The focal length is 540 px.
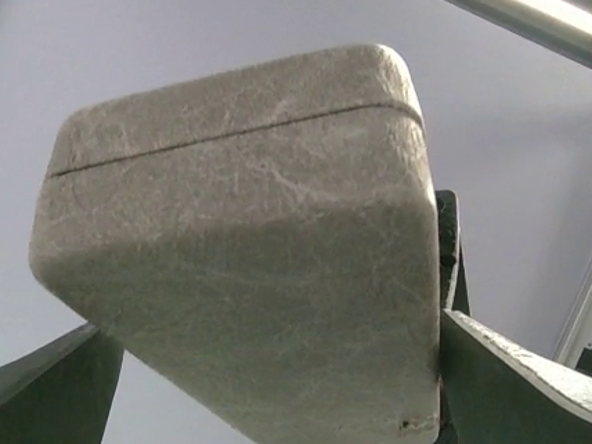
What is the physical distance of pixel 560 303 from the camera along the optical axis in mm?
860

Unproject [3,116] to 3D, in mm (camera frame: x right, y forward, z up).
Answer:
(-445, 811, 160)

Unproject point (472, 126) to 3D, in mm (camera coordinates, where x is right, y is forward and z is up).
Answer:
(273, 847, 147)

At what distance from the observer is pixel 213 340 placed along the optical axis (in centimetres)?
10.9

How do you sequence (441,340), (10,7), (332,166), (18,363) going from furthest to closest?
(10,7), (441,340), (18,363), (332,166)

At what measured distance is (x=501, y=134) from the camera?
850 mm

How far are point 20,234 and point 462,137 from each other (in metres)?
0.698

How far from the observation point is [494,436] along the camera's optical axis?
106 mm

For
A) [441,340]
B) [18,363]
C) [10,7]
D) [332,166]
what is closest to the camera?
[332,166]

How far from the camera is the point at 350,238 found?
0.260 ft

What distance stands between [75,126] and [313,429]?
120 millimetres

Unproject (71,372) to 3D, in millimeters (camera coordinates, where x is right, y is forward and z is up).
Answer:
(-47, 109, -31)

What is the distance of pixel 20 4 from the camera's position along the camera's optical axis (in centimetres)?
80.6

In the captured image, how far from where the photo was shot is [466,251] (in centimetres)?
84.8

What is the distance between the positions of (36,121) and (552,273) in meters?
0.835

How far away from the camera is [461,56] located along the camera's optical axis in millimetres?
845

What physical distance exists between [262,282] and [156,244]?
0.019 m

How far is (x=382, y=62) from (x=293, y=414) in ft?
0.351

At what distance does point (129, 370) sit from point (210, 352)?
2.535ft

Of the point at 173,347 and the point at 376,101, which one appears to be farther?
the point at 173,347

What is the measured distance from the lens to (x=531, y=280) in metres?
0.856

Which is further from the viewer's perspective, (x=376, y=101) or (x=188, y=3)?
(x=188, y=3)

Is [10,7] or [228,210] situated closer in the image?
[228,210]
